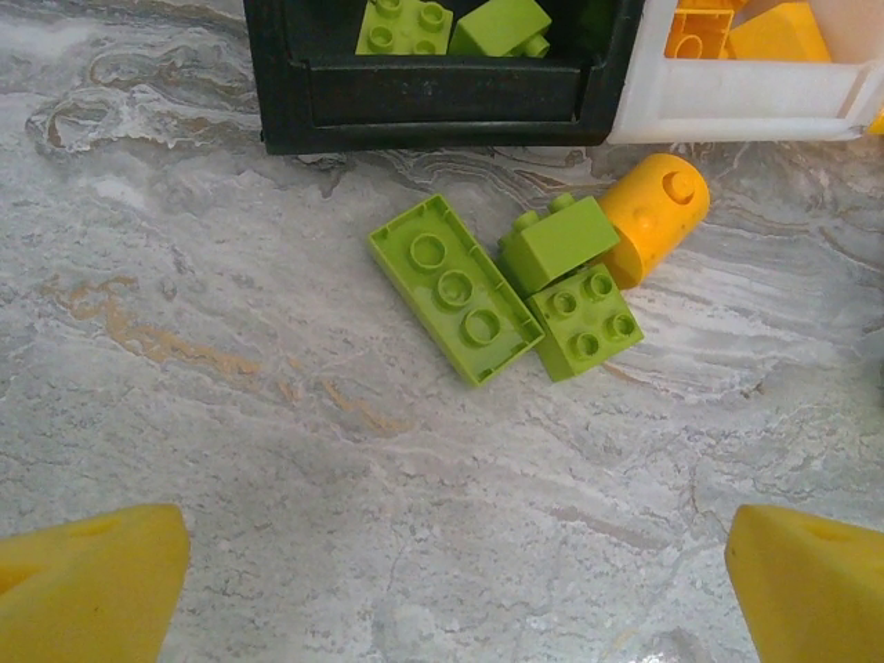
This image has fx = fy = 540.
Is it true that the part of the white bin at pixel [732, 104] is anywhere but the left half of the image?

yes

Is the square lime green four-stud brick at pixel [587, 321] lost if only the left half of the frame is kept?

yes

